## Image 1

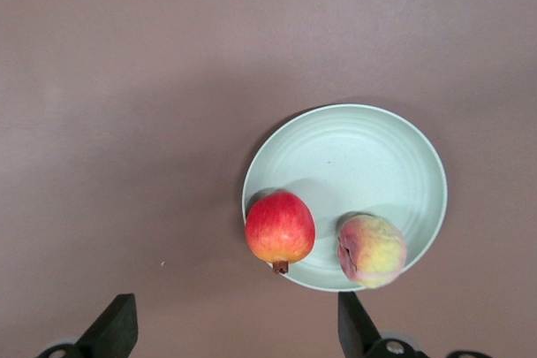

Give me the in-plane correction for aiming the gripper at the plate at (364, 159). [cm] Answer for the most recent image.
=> 13.0 centimetres right, 5.0 centimetres up
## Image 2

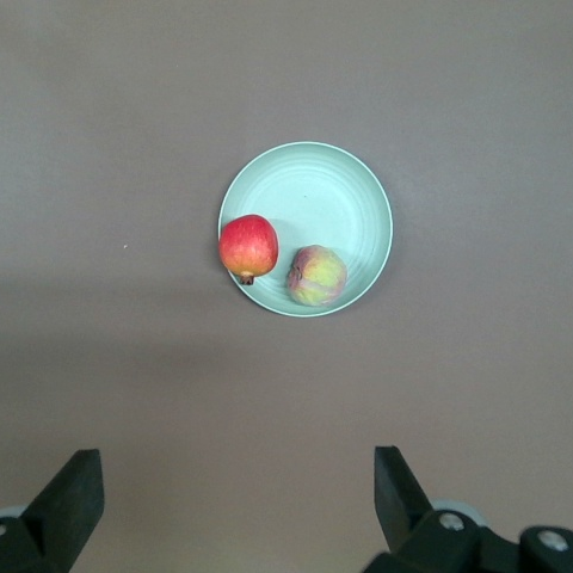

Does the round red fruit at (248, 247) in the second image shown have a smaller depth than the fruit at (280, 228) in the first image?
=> no
